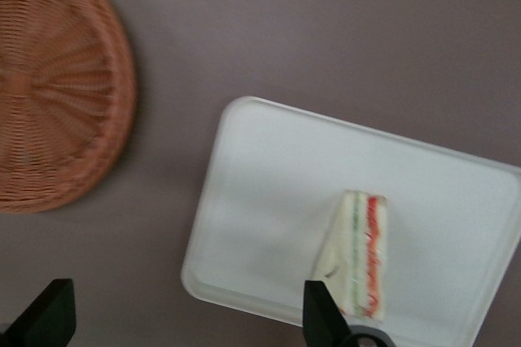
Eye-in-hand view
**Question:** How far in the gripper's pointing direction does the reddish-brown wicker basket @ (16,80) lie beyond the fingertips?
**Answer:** 31.6 cm.

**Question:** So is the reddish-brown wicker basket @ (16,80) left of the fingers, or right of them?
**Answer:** Left.

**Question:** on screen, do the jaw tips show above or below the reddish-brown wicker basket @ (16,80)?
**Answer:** Below.

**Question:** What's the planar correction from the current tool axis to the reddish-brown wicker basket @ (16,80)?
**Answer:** 22.9 cm left / 9.6 cm up.

